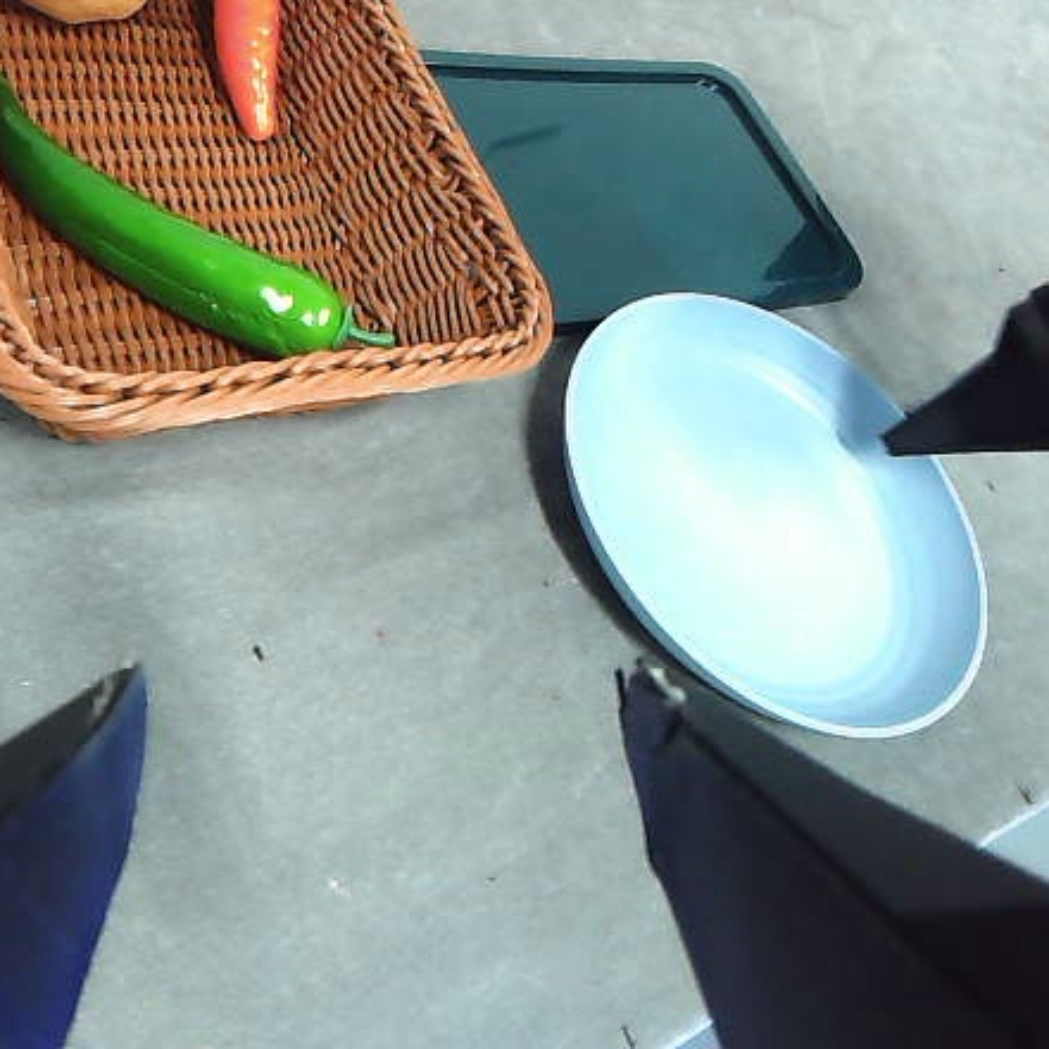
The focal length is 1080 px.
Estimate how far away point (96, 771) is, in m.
0.109
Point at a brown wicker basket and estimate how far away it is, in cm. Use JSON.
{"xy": [367, 191], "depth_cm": 41.9}
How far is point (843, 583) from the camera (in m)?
0.454
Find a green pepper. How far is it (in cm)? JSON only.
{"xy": [253, 298], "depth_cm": 34.9}
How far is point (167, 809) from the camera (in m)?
0.302
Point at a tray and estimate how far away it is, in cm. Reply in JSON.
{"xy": [643, 174], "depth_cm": 54.7}
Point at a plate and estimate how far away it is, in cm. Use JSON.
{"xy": [802, 562], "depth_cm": 45.2}
